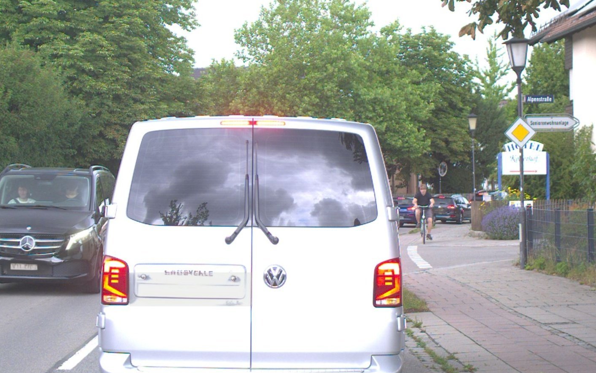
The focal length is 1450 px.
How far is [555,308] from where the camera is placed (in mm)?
18330

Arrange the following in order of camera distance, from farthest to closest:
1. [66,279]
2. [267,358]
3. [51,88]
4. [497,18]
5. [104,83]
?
[104,83] > [51,88] > [66,279] > [497,18] > [267,358]

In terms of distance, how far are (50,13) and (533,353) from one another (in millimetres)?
43015

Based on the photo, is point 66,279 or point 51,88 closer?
point 66,279

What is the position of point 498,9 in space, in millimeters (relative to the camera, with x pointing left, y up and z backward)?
(-1713, 1495, -12468)

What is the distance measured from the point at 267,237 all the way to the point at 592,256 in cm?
1490

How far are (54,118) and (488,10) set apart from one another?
3503cm

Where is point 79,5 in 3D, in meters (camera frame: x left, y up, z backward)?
(8.26, 6.80, -54.84)

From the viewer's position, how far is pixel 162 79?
5639cm

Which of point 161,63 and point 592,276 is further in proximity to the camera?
point 161,63

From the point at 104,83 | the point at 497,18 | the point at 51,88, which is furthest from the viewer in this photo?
the point at 104,83

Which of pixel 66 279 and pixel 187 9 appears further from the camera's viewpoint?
pixel 187 9

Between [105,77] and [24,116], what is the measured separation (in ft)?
40.3

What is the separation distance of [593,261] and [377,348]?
578 inches

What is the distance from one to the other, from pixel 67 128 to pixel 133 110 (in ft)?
18.1

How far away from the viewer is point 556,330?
614 inches

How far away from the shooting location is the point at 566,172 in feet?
165

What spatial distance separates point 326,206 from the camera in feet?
27.4

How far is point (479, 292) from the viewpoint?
67.5 ft

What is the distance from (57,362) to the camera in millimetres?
12891

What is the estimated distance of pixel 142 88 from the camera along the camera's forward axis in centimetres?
5593

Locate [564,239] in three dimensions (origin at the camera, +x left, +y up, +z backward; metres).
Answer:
(-4.90, -0.97, -26.80)

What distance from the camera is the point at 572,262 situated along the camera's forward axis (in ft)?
78.3
